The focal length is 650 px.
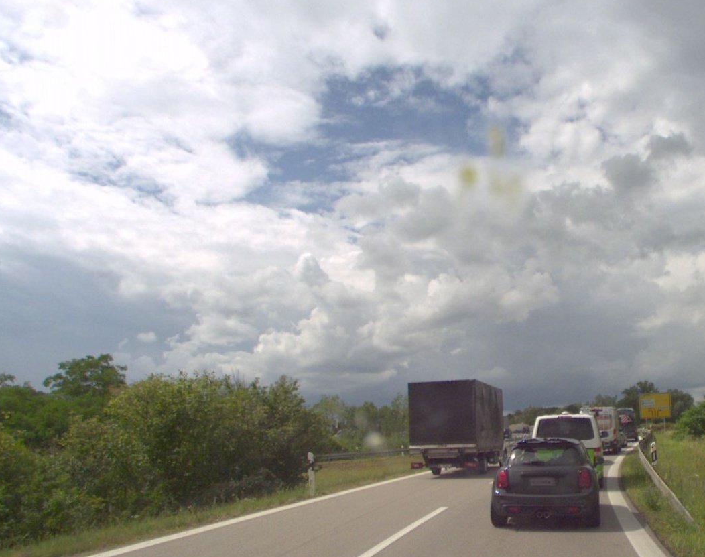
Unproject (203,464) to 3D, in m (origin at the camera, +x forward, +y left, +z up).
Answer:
(21.71, 4.75, -5.96)

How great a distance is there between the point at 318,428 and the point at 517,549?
20544 mm

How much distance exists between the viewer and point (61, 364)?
69.6 metres

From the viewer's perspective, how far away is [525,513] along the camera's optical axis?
9.11 m

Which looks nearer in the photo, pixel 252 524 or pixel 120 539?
pixel 120 539

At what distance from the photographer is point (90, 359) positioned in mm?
74468

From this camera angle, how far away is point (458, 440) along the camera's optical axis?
66.4ft

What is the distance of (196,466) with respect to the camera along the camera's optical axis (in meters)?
24.0

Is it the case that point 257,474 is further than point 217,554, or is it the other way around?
point 257,474

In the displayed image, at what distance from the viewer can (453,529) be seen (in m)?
9.46

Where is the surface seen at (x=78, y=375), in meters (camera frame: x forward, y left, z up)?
(68.87, 25.83, -9.76)

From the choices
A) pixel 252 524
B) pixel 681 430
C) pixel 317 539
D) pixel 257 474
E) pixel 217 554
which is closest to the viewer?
pixel 217 554

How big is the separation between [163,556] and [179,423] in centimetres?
1283

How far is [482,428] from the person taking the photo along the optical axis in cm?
2100

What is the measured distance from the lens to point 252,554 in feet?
27.3

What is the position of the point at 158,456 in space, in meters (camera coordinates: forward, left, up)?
(21.39, 6.01, -5.56)

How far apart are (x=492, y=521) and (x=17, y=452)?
13099 millimetres

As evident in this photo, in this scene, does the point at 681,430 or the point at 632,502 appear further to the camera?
the point at 681,430

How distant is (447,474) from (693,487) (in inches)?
414

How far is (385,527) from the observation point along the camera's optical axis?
1026cm

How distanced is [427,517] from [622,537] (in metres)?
3.94

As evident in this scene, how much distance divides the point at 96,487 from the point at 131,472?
2.08 metres

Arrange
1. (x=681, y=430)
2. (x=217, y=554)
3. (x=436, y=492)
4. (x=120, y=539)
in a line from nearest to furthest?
(x=217, y=554) < (x=120, y=539) < (x=436, y=492) < (x=681, y=430)
